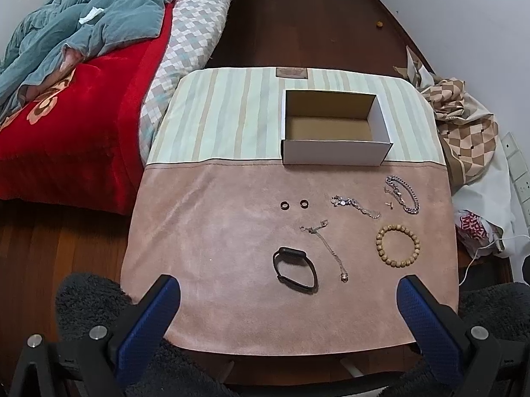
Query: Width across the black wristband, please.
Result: 5.7 cm
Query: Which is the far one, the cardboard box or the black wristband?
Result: the cardboard box
